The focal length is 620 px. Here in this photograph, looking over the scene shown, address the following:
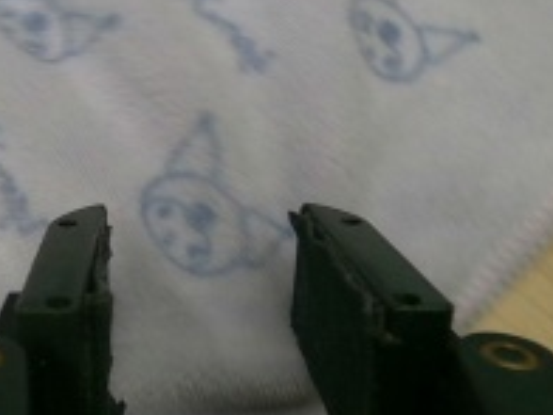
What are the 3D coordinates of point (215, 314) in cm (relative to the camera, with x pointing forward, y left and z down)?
(10.8, 1.1, 1.9)

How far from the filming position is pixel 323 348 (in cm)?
9.1

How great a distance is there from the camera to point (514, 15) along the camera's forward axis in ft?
0.523

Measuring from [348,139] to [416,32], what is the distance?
4.2cm

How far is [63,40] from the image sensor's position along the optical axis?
0.432ft

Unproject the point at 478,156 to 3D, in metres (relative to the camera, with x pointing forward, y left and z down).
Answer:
(0.143, -0.042, -0.011)

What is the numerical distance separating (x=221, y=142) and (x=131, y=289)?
3.5 cm

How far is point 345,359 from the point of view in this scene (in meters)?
0.083

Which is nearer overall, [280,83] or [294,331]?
[294,331]

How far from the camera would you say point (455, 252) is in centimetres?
11.8

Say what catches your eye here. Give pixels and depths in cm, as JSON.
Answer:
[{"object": "stitched hem", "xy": [543, 215], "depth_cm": 14.0}]

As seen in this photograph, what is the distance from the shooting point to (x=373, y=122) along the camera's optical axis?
0.135 meters

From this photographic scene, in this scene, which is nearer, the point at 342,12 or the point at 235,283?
the point at 235,283

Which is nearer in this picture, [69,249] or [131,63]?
[69,249]

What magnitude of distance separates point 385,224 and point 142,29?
2.60 inches

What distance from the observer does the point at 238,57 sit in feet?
0.433

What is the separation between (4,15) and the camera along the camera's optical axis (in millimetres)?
134

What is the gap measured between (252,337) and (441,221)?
4.3 centimetres
